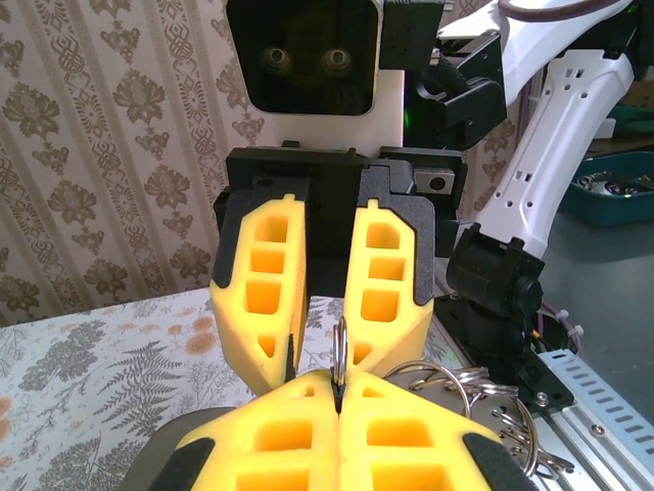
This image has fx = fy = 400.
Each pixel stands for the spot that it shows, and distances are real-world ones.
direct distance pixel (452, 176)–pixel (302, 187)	6 cm
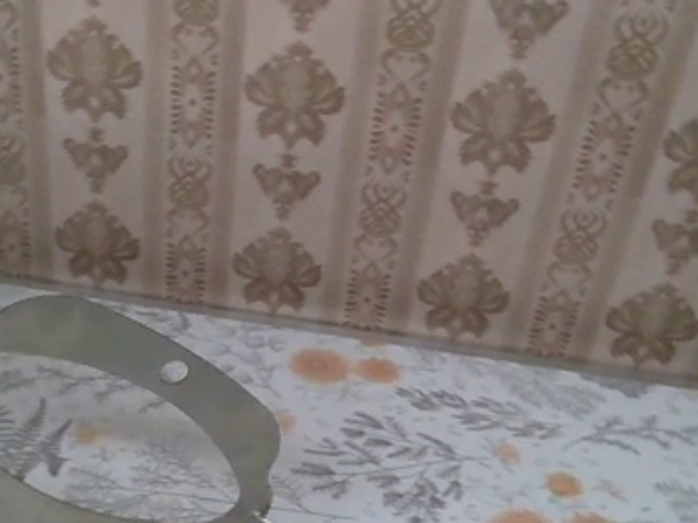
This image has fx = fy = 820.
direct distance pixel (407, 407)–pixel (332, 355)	7 cm
